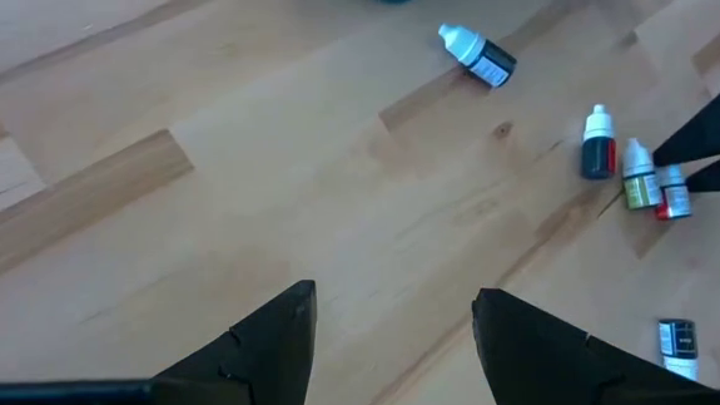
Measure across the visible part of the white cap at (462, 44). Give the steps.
True size ≈ 2.6 cm
Edges: (439, 33), (480, 53)
Apparent size = √((480 - 439)² + (53 - 33)²) = 46 px
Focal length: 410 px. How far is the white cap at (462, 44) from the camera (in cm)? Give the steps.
Depth = focal length · true size / apparent size = 410 · 2.6 / 46 = 23.2 cm
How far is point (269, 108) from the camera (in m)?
0.201
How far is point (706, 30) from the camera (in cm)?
32.9
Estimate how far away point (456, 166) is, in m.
0.233
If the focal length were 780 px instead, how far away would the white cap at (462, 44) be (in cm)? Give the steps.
Depth = focal length · true size / apparent size = 780 · 2.6 / 46 = 44.1 cm
